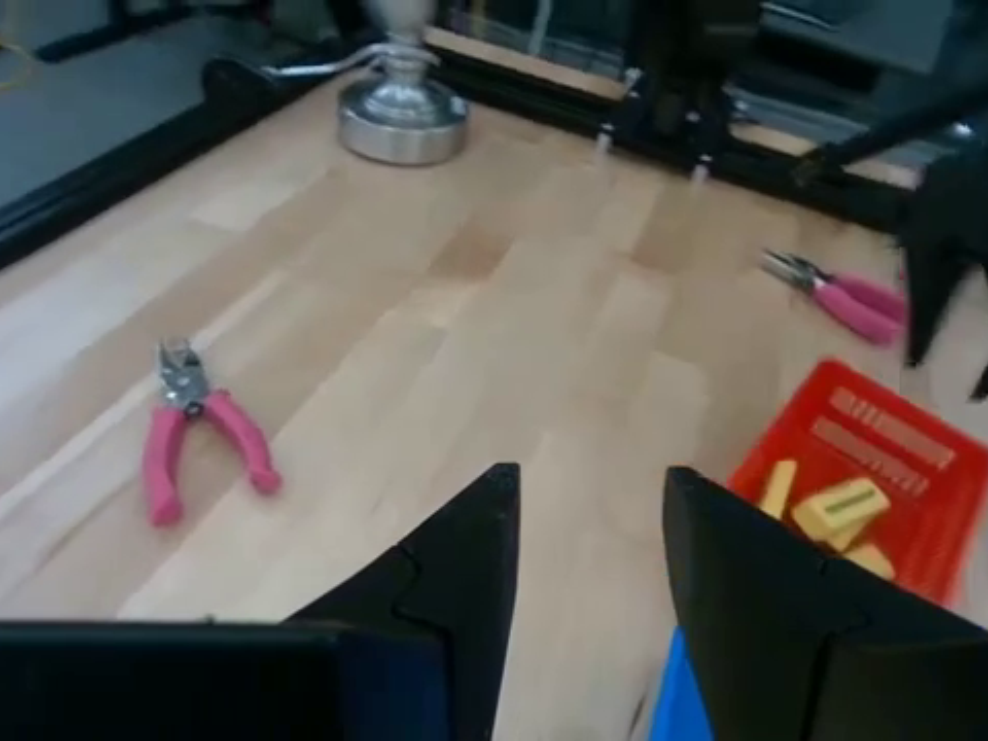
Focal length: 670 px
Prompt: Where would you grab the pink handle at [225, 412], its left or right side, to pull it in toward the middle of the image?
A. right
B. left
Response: A. right

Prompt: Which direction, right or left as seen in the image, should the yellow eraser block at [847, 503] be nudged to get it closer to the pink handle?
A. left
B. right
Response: A. left

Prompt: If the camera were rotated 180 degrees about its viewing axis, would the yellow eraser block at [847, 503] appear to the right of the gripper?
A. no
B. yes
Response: A. no

